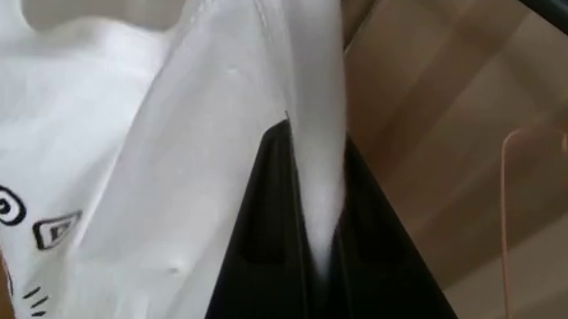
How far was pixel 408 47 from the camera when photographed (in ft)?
2.062

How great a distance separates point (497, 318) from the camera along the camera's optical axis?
71.6cm

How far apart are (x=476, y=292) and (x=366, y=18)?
0.509m

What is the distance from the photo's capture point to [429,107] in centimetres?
64.3

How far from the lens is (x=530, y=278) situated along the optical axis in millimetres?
641

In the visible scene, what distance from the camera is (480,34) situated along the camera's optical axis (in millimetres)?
551

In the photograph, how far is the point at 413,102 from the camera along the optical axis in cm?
66.0

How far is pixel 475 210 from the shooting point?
26.09 inches

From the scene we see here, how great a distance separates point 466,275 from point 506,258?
0.091m

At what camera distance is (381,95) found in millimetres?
695

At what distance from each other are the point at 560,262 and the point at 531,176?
0.137 m

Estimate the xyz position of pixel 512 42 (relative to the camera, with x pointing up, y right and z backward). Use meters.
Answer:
(0.150, 0.293, -0.525)

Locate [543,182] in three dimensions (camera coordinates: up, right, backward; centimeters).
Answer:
(-3.2, 35.8, -57.1)

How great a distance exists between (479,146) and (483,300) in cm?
29.2

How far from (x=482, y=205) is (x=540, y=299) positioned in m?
0.171

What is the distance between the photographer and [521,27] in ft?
1.678

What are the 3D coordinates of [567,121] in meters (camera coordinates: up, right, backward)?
(0.048, 0.358, -0.520)

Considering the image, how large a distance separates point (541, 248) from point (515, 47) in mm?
298
